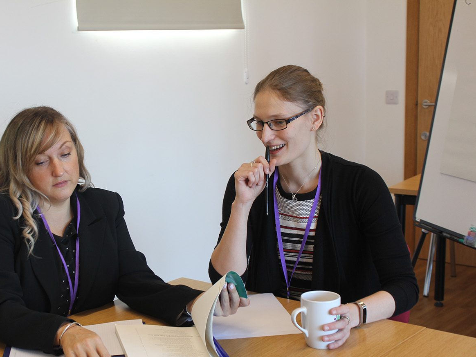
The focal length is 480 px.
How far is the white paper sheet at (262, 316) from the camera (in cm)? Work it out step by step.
Endpoints: (213, 319), (289, 313)
True size ≈ 20.1 cm
Size in the image = √((289 − 213)² + (319 − 313)²) = 76 px
Distance = focal length × true size / size in the image = 480 × 20.1 / 76 = 126.9 cm
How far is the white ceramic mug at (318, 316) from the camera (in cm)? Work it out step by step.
Endpoints: (316, 290), (316, 348)
True size ≈ 12.9 cm
Size in the image = 348 − 290 = 58 px
Distance = focal length × true size / size in the image = 480 × 12.9 / 58 = 106.8 cm
